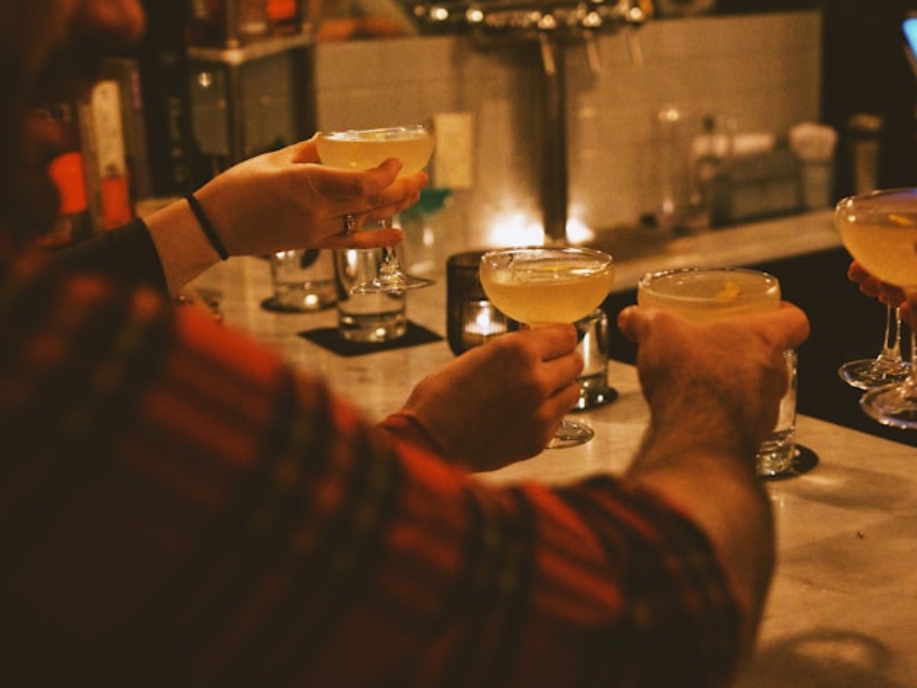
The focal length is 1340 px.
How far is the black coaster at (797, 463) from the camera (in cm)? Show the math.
Edges: (766, 480), (804, 445)
Physical span ≈ 6.7 cm
Span in pixels = √((804 − 766)² + (480 − 445)²) = 52 px
Distance from the camera = focal length × physical span / span in pixels = 1340 × 6.7 / 52 = 172.7 cm
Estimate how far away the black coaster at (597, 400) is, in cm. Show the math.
Edges: (571, 412), (617, 392)
Physical span ≈ 7.6 cm
Span in pixels = √((617 − 571)² + (412 − 392)²) = 50 px
Distance from the camera = focal length × physical span / span in pixels = 1340 × 7.6 / 50 = 203.7 cm
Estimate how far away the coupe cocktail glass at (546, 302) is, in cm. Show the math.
Edges: (550, 247), (551, 447)
Physical span ≈ 24.7 cm
Span in pixels = √((551 − 550)² + (447 − 247)²) = 200 px
Distance from the camera = focal length × physical span / span in pixels = 1340 × 24.7 / 200 = 165.5 cm
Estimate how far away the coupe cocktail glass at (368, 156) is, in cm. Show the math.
Edges: (373, 128), (373, 291)
Physical span ≈ 24.1 cm
Span in pixels = 291 − 128 = 163 px
Distance from the camera = focal length × physical span / span in pixels = 1340 × 24.1 / 163 = 198.1 cm
